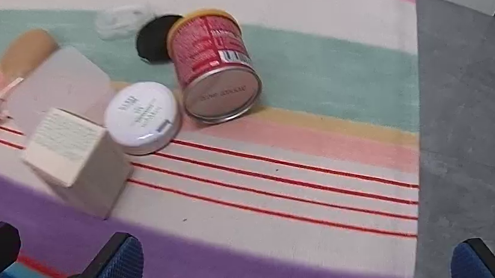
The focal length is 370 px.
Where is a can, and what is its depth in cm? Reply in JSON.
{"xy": [218, 77], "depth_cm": 22.8}
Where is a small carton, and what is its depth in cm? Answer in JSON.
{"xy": [70, 153], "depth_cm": 18.8}
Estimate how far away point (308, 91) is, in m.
0.28
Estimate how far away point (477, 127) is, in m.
0.84
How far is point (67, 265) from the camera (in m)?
0.20
